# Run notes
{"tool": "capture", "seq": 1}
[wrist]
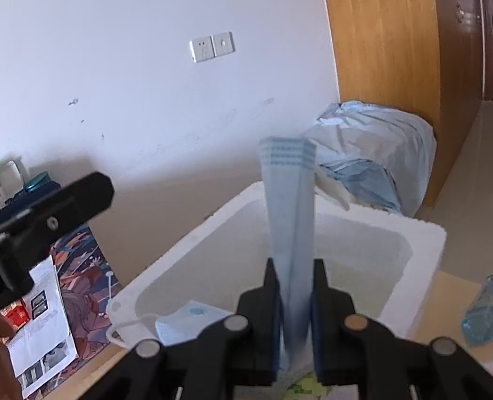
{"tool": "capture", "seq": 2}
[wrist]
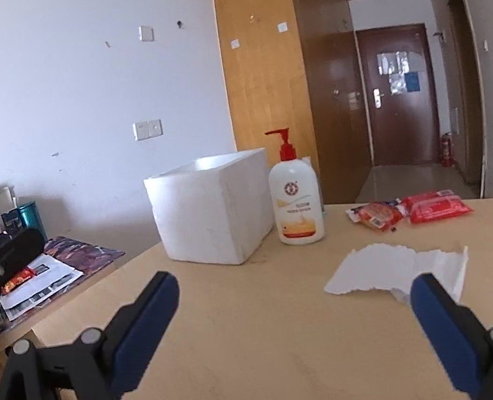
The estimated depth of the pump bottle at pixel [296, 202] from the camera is 459 mm.
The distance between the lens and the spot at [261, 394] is 213 mm.
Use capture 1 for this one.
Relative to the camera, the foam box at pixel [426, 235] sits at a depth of 156 mm.
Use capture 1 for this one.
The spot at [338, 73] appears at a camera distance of 1407 mm.
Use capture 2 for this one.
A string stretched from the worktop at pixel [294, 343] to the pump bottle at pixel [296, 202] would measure 242 mm.
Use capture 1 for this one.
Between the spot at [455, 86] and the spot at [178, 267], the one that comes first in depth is the spot at [178, 267].
